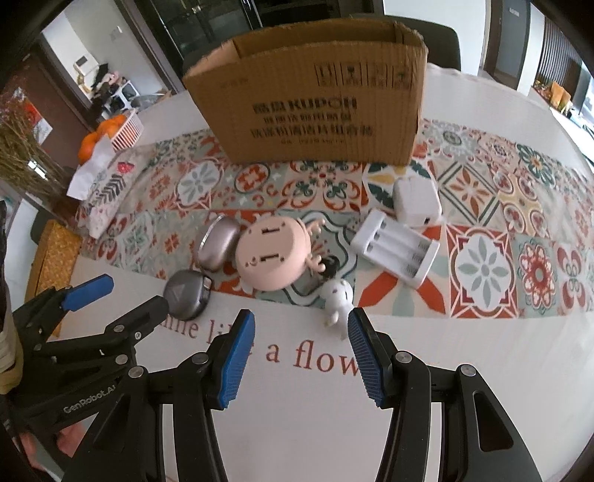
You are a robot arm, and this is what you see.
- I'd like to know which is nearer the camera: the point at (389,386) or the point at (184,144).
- The point at (389,386).
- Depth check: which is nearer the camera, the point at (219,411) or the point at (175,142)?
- The point at (219,411).
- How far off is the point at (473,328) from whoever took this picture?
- About 15.8 cm.
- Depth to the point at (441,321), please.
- About 16.9 cm.
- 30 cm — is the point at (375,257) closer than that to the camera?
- Yes.
